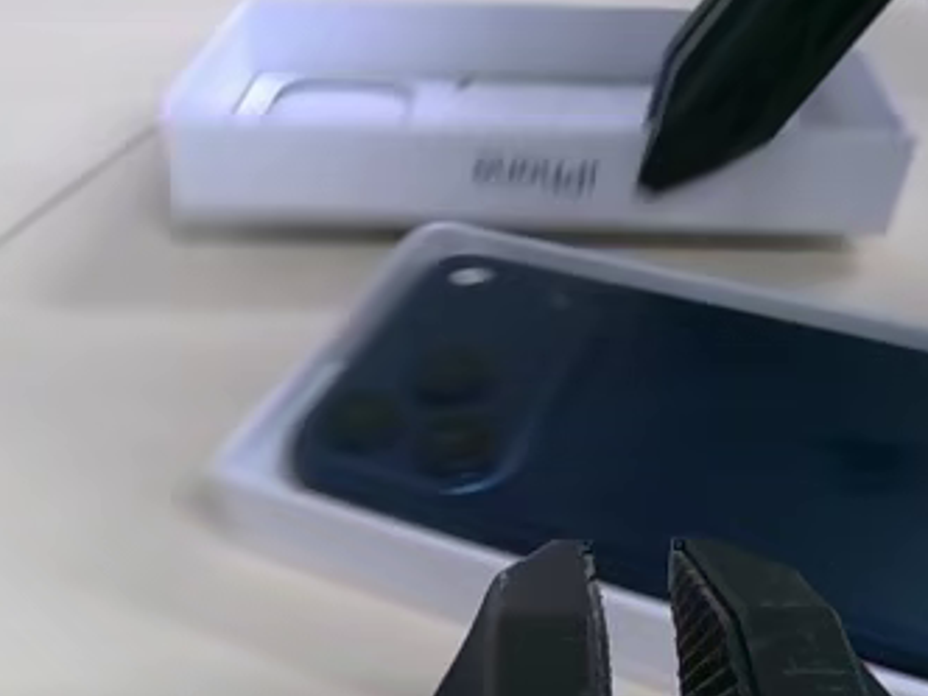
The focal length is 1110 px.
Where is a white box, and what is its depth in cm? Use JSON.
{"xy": [445, 93], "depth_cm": 33.9}
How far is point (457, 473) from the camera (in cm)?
19.7
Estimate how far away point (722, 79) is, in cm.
24.5
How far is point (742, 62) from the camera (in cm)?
24.2
